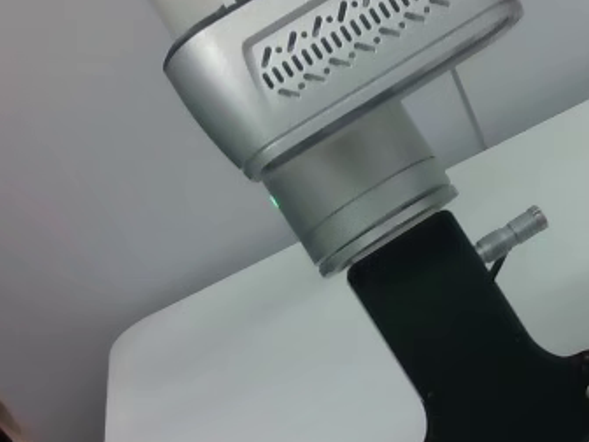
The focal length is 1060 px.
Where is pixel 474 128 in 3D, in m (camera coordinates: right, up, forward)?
(0.131, 0.068, 0.770)

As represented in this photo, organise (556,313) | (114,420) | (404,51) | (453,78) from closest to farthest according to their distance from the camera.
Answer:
(404,51), (556,313), (114,420), (453,78)

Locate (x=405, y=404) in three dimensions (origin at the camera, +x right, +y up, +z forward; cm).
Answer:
(5.5, -9.1, 52.0)

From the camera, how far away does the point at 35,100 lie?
0.706m

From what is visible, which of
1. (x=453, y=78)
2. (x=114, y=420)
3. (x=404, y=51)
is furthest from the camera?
(x=453, y=78)

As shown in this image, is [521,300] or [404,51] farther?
[521,300]

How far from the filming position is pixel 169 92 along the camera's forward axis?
717mm

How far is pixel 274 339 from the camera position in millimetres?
636

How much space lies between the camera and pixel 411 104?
0.760 m

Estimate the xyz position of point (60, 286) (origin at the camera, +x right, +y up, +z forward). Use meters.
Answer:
(-0.161, -0.046, 0.758)

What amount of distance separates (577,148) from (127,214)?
0.307 m

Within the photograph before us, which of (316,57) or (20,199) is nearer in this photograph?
(316,57)

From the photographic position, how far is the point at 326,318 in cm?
62.7

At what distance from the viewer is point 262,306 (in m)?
0.681

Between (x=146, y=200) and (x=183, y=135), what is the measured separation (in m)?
0.053

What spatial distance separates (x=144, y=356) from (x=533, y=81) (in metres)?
0.335

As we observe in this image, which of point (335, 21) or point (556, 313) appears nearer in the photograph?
point (335, 21)

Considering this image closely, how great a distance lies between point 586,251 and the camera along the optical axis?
560mm

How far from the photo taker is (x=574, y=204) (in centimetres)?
60.7

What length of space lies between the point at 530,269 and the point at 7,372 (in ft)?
1.309

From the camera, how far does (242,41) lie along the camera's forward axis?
1.029 feet

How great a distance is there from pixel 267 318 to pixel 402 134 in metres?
0.332

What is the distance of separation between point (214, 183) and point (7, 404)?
0.223 metres
